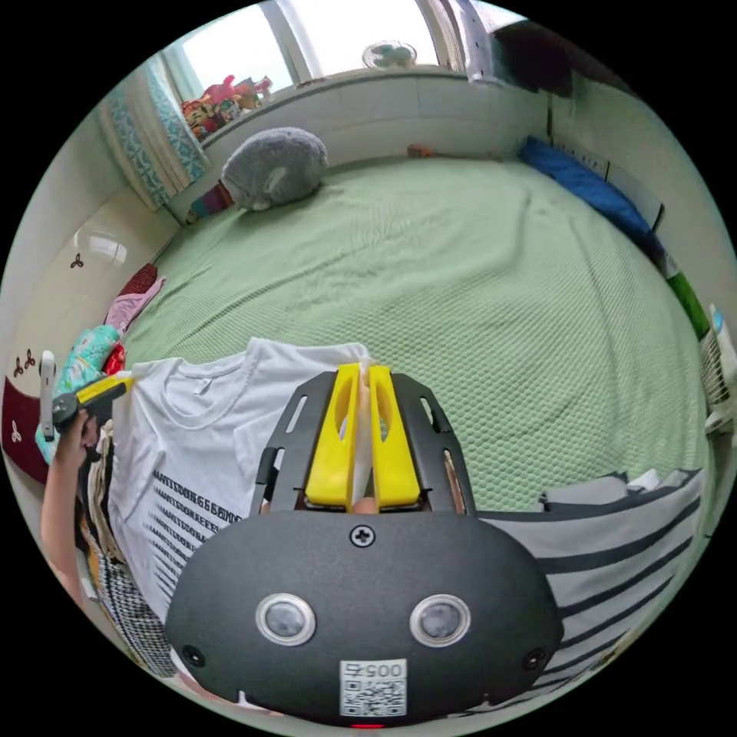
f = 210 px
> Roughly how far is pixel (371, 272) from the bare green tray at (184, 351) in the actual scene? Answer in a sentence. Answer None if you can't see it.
None
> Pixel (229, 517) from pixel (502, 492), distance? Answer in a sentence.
That's roughly 31.5 centimeters.
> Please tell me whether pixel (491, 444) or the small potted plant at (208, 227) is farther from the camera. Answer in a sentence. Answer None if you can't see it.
None
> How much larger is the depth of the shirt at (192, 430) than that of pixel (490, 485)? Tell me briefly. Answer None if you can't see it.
Estimated 9.0 centimeters.
